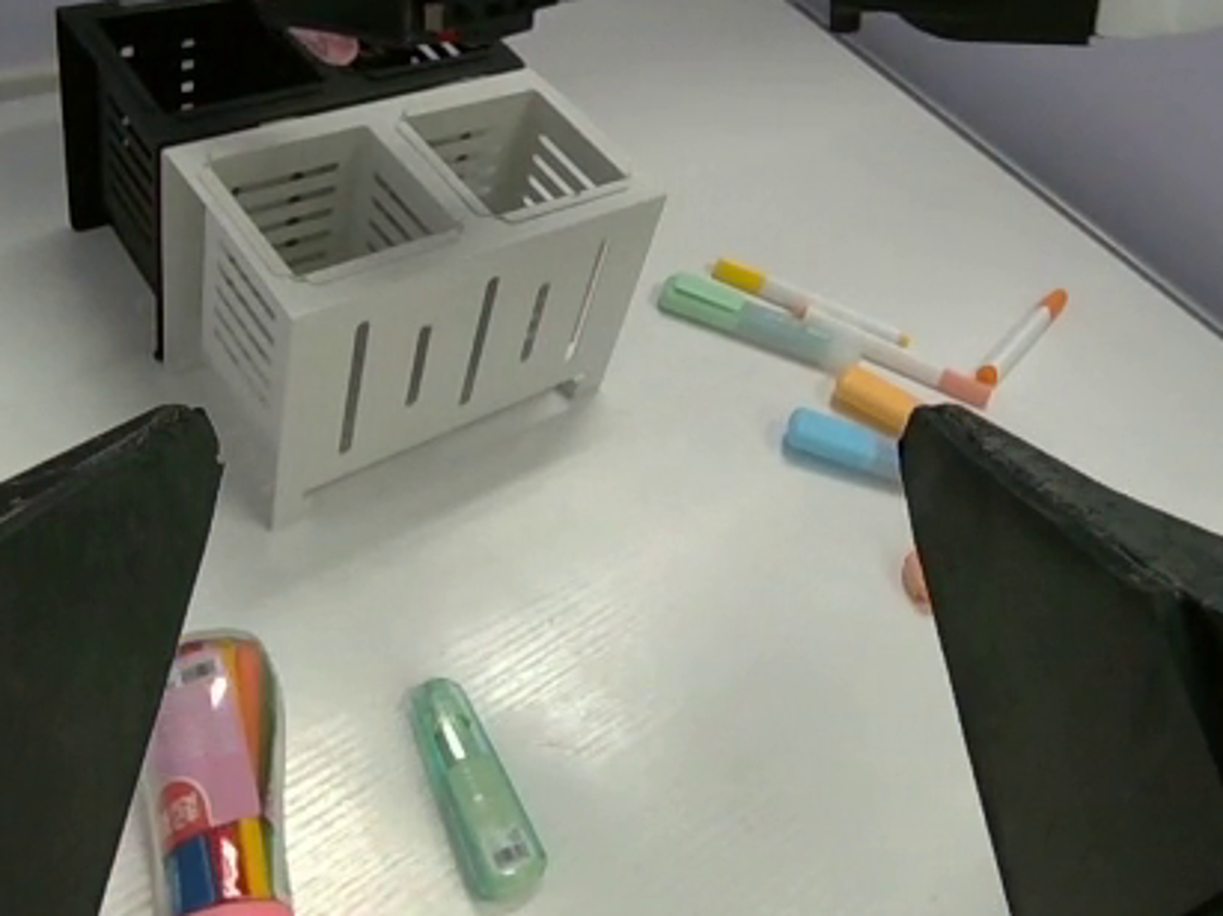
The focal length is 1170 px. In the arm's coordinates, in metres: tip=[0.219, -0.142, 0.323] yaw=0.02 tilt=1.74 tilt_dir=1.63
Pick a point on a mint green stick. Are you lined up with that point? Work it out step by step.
Mint green stick: pixel (474, 789)
Going straight down, the gripper lands: below the picture
Offset right in the picture ≈ 0.032 m
Offset up in the picture ≈ 0.100 m
Picture right, in the arm's axes = (cos(yaw), sin(yaw)) = (cos(0.02), sin(0.02)) = (1.000, 0.020)
Picture up, in the arm's axes = (-sin(yaw), cos(yaw)) = (-0.020, 1.000)
Move = offset right × picture right + offset up × picture up = 0.032 × (1.000, 0.020) + 0.100 × (-0.020, 1.000) = (0.030, 0.101) m
New position = tip + move = (0.219, -0.142) + (0.030, 0.101) = (0.249, -0.041) m
Length of the move = √(0.030² + 0.101²) = 0.105 m
Lined up (within 0.02 m)? 0.105 ≥ 0.02, so no
